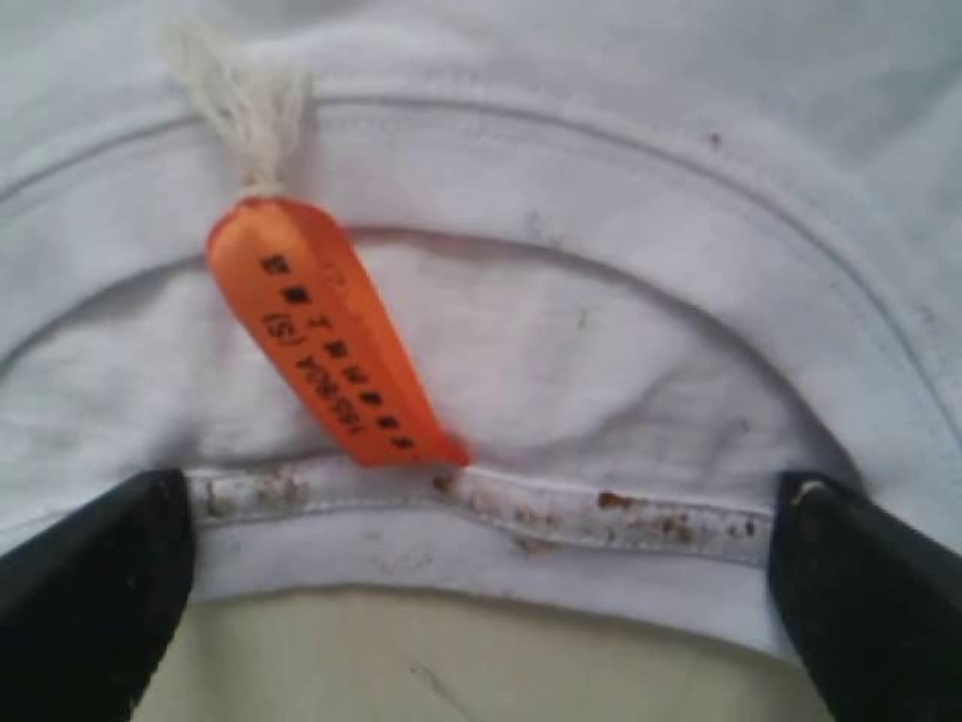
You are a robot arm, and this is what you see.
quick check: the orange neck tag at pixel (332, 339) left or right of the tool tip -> left
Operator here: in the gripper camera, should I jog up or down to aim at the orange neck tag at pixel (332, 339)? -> up
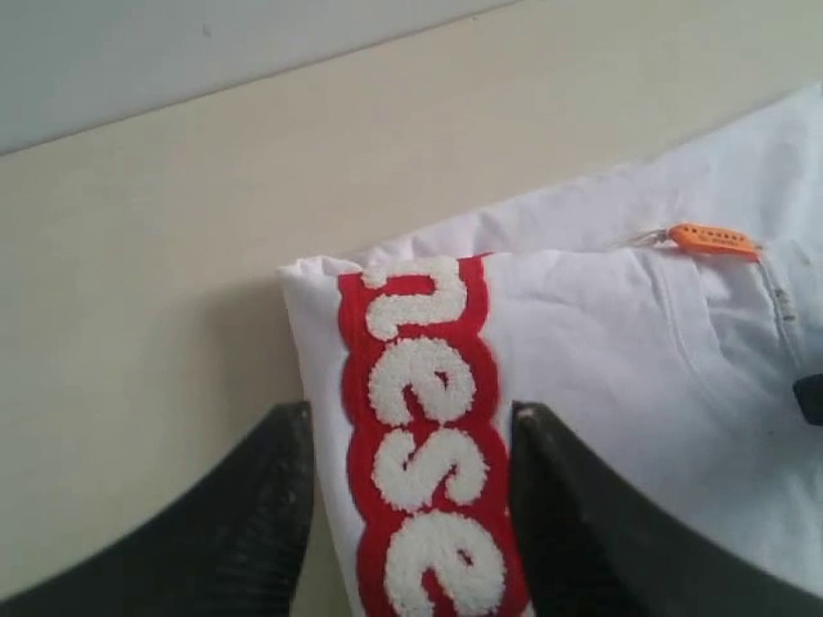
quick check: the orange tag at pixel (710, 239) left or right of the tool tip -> right
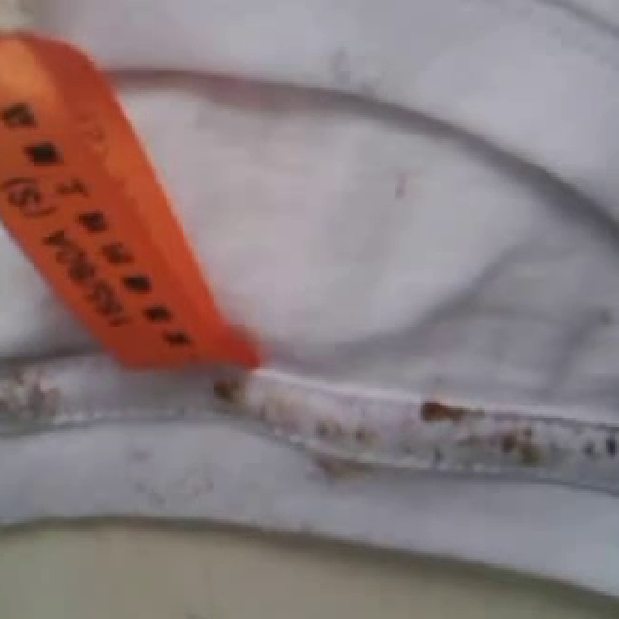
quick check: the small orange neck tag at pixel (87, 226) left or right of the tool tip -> left
